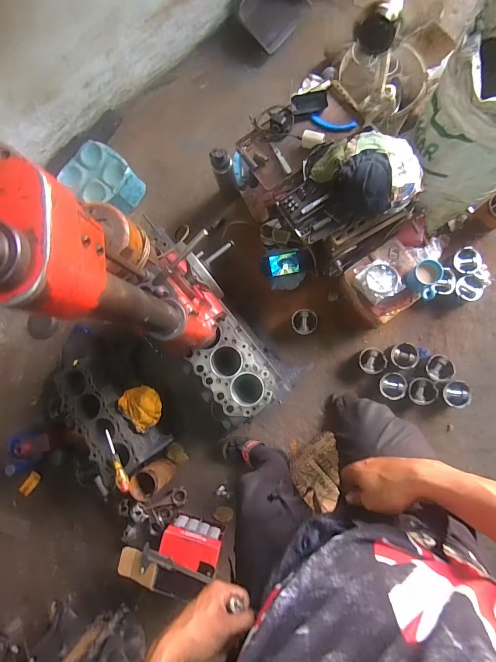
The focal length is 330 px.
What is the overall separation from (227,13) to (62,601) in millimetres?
2474

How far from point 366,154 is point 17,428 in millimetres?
1666

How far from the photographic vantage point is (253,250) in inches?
53.68

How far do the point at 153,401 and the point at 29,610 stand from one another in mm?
1002

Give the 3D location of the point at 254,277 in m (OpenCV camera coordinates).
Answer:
(0.029, -0.226, 1.393)

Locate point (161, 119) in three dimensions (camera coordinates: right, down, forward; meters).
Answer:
(-0.381, -0.926, 1.448)

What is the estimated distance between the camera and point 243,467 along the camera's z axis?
1.276m

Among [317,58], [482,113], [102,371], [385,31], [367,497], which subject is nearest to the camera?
[367,497]

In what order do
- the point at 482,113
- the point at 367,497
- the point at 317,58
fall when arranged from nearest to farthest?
the point at 367,497
the point at 482,113
the point at 317,58

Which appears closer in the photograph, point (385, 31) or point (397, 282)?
point (385, 31)

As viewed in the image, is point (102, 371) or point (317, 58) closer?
point (102, 371)

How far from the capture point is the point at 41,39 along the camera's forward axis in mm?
1089

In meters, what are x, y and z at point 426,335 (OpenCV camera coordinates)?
(0.683, 0.016, 1.266)

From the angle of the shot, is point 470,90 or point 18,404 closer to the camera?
point 470,90

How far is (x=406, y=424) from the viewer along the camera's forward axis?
0.641 m

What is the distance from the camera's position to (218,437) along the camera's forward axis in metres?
1.292

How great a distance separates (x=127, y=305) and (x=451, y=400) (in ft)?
3.796

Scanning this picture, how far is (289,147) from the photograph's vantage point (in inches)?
39.64

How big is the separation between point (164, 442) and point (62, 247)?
1.006 m

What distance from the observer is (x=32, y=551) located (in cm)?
133.4

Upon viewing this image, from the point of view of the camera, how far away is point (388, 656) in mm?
212

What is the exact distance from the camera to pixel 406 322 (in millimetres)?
1265

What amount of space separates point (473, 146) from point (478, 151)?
24 mm
